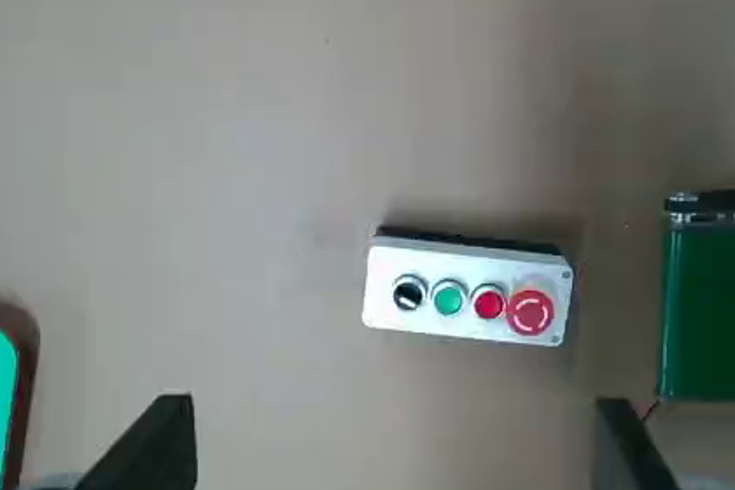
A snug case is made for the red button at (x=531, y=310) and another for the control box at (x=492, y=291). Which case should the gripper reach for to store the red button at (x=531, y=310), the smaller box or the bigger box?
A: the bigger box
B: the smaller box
B
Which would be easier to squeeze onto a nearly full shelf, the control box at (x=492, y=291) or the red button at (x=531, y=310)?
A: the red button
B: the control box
A
